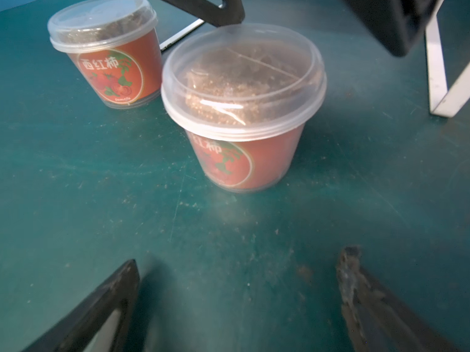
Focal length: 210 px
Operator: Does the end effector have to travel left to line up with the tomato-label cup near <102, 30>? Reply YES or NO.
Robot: YES
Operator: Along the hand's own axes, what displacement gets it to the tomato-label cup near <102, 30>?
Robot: left 3.7 inches; up 3.8 inches; forward 4.3 inches
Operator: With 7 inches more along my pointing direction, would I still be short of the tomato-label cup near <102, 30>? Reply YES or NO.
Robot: NO
